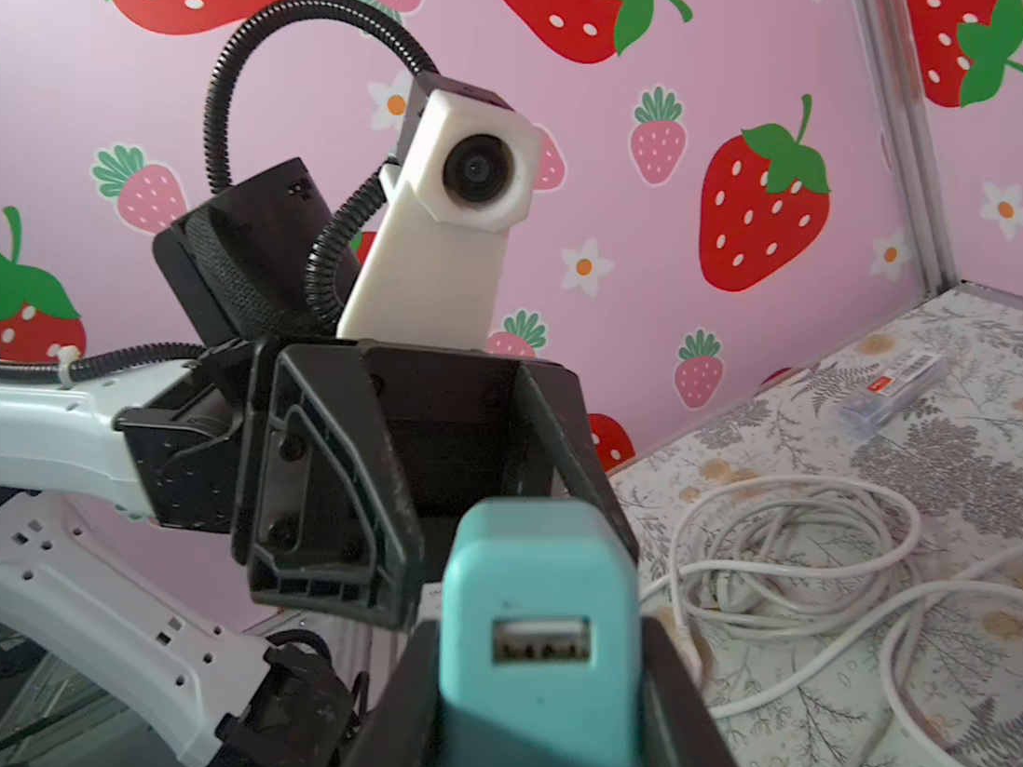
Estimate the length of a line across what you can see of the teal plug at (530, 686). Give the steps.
True size: about 2.4 cm
Edge pixels: (440, 686), (639, 686)
Size in pixels = 639 - 440 = 199 px
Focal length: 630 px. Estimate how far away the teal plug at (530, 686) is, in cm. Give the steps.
Distance from the camera = focal length * true size / size in pixels = 630 * 2.4 / 199 = 7.6 cm
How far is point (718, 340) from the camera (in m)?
0.777
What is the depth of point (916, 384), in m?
0.612
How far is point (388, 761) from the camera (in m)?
0.064
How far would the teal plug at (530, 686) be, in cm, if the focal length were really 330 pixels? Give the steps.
Distance from the camera = focal length * true size / size in pixels = 330 * 2.4 / 199 = 4.0 cm
